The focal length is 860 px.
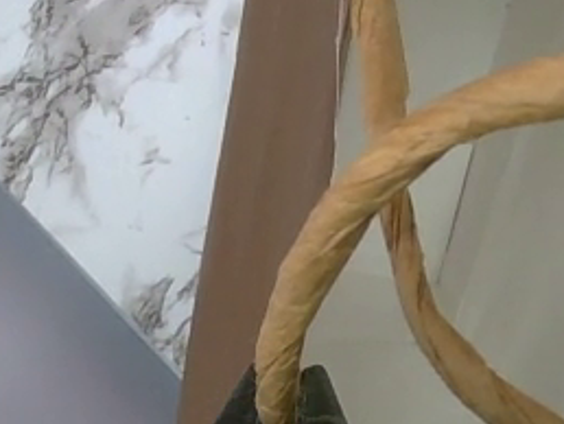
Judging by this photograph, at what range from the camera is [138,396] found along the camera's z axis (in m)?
0.498

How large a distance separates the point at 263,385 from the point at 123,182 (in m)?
0.375

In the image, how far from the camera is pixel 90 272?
50.7 centimetres

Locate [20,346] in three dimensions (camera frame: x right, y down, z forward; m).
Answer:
(-0.145, 0.075, 0.481)

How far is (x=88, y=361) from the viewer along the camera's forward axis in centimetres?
49.7

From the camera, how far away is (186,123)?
0.456 metres

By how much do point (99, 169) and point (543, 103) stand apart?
0.417m

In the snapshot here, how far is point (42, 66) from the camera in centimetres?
49.4

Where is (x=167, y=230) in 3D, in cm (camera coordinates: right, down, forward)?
(-6.2, 1.1, 47.5)

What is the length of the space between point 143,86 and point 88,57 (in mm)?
38

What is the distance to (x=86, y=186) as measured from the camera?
1.626ft

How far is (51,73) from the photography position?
491 millimetres

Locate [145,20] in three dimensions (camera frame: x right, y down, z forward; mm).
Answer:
(-70, -98, 456)

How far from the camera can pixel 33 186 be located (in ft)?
1.687

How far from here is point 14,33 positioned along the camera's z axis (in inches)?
19.62
